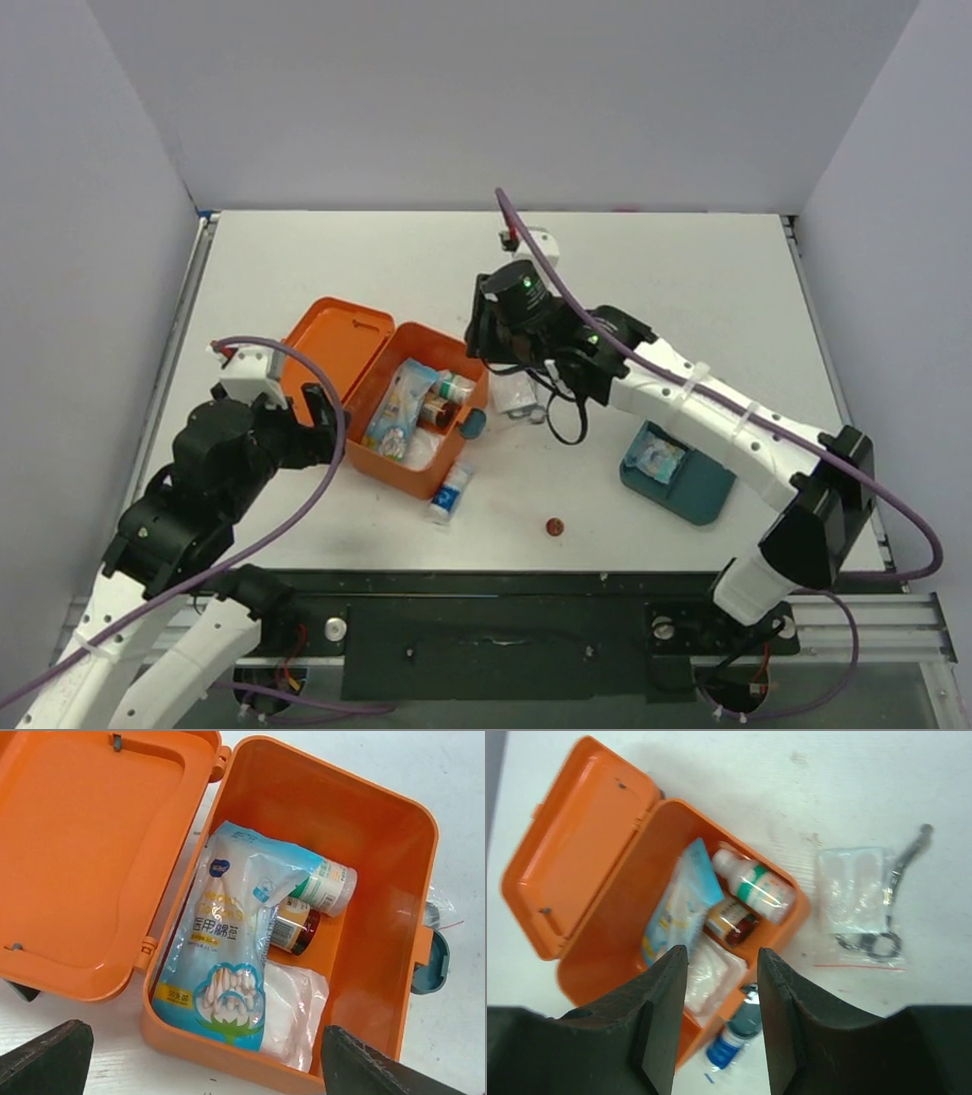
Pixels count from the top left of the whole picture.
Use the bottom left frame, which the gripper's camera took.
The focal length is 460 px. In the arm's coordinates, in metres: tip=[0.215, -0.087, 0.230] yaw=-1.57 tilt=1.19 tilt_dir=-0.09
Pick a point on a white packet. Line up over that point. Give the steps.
White packet: pixel (299, 1011)
Going straight down, the gripper lands at: (147, 1081)
Error right in the image ≈ 0.119 m
Error up in the image ≈ 0.058 m
Image right, in the arm's axes = (cos(yaw), sin(yaw)) = (cos(-1.57), sin(-1.57)) = (0.001, -1.000)
Image up, in the arm's axes = (-sin(yaw), cos(yaw)) = (1.000, 0.001)
Move = error right × image right + error up × image up = 0.119 × (0.001, -1.000) + 0.058 × (1.000, 0.001) = (0.058, -0.119) m
Target = tip + move = (0.215, -0.087) + (0.058, -0.119) = (0.273, -0.206) m
Distance to move = √(0.058² + (-0.119)²) = 0.132 m
Lined up to begin with (within 0.02 m)? 0.132 ≥ 0.02, so no
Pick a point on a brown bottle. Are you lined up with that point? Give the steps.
Brown bottle: pixel (292, 926)
Going straight down, the gripper lands at: (147, 1081)
Error right in the image ≈ 0.105 m
Error up in the image ≈ 0.121 m
Image right, in the arm's axes = (cos(yaw), sin(yaw)) = (cos(-1.57), sin(-1.57)) = (0.001, -1.000)
Image up, in the arm's axes = (-sin(yaw), cos(yaw)) = (1.000, 0.001)
Move = error right × image right + error up × image up = 0.105 × (0.001, -1.000) + 0.121 × (1.000, 0.001) = (0.121, -0.105) m
Target = tip + move = (0.215, -0.087) + (0.121, -0.105) = (0.336, -0.192) m
Distance to move = √(0.121² + (-0.105)²) = 0.160 m
Lined up (within 0.02 m)? 0.160 ≥ 0.02, so no
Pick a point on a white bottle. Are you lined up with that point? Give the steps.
White bottle: pixel (326, 886)
Going straight down, the gripper lands at: (147, 1081)
Error right in the image ≈ 0.137 m
Error up in the image ≈ 0.162 m
Image right, in the arm's axes = (cos(yaw), sin(yaw)) = (cos(-1.57), sin(-1.57)) = (0.001, -1.000)
Image up, in the arm's axes = (-sin(yaw), cos(yaw)) = (1.000, 0.001)
Move = error right × image right + error up × image up = 0.137 × (0.001, -1.000) + 0.162 × (1.000, 0.001) = (0.162, -0.137) m
Target = tip + move = (0.215, -0.087) + (0.162, -0.137) = (0.377, -0.224) m
Distance to move = √(0.162² + (-0.137)²) = 0.212 m
Lined up (within 0.02 m)? 0.212 ≥ 0.02, so no
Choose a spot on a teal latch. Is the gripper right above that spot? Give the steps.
Teal latch: pixel (432, 959)
Going straight down, the gripper lands at: (147, 1081)
Error right in the image ≈ 0.183 m
Error up in the image ≈ 0.080 m
Image right, in the arm's axes = (cos(yaw), sin(yaw)) = (cos(-1.57), sin(-1.57)) = (0.001, -1.000)
Image up, in the arm's axes = (-sin(yaw), cos(yaw)) = (1.000, 0.001)
Move = error right × image right + error up × image up = 0.183 × (0.001, -1.000) + 0.080 × (1.000, 0.001) = (0.080, -0.183) m
Target = tip + move = (0.215, -0.087) + (0.080, -0.183) = (0.295, -0.270) m
Distance to move = √(0.080² + (-0.183)²) = 0.200 m
Lined up (within 0.02 m)? 0.200 ≥ 0.02, so no
